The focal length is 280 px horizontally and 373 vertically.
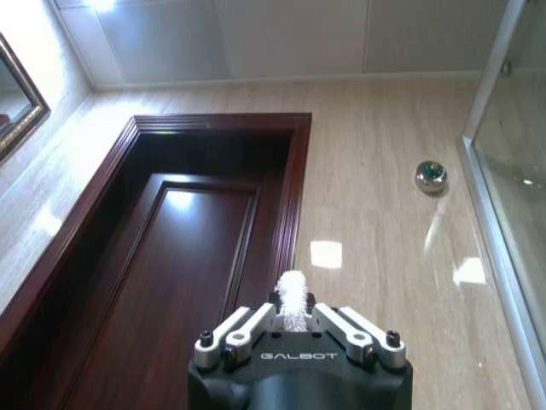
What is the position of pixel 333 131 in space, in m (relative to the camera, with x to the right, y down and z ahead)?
(0.224, -0.227, 1.071)

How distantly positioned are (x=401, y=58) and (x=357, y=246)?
71.2 cm

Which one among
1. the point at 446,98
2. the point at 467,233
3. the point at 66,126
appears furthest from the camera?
the point at 66,126

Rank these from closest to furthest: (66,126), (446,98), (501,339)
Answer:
1. (501,339)
2. (446,98)
3. (66,126)

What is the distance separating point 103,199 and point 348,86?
105.2cm

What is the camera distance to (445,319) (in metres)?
0.657

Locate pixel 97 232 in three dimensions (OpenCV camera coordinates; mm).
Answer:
(-659, 65, 1012)

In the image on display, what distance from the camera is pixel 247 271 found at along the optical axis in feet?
2.990

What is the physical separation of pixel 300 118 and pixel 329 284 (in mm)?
564

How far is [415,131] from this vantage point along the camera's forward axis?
1012 mm

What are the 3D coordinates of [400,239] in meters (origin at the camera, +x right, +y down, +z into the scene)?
(0.355, 0.065, 0.786)

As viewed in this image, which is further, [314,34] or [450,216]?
[314,34]

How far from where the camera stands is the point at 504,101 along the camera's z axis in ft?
2.535

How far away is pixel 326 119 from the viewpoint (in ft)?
3.653

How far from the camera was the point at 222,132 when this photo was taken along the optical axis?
3.751 ft

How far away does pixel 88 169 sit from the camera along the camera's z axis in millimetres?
1139

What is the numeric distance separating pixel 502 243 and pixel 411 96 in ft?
1.920

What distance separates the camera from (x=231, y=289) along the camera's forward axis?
0.884m

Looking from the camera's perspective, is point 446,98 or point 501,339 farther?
point 446,98

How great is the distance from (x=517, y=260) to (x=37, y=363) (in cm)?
133.3

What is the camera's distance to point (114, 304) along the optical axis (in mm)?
911

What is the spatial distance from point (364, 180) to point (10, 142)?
1.388 meters
